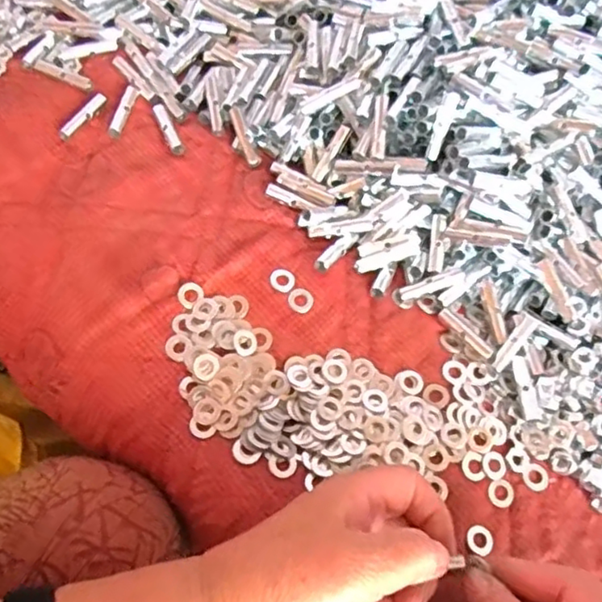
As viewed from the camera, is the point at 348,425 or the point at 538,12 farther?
the point at 538,12

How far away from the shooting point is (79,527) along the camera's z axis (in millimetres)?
307

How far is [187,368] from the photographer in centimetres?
37.1

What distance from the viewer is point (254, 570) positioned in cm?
26.5

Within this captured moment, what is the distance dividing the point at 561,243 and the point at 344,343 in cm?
16.3

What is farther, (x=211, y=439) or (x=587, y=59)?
(x=587, y=59)

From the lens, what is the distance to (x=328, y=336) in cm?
39.2

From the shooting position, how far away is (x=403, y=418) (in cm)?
37.1

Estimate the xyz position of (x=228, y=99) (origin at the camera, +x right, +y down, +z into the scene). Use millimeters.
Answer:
(-52, -146, 449)

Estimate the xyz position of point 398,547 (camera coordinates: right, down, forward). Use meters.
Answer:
(0.043, 0.108, 0.273)

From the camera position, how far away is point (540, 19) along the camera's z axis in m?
0.432

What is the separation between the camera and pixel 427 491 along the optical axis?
0.324 m

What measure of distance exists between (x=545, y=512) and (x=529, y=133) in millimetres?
251

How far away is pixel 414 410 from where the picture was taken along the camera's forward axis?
14.79 inches

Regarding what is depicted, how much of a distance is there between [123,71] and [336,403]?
0.289m

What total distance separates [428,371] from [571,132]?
195 millimetres

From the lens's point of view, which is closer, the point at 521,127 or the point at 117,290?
the point at 117,290

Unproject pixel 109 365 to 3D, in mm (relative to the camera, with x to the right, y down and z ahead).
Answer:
(-113, 38, 365)

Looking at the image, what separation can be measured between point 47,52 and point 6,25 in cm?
3.8

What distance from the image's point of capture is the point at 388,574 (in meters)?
0.265

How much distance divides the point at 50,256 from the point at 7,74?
158mm
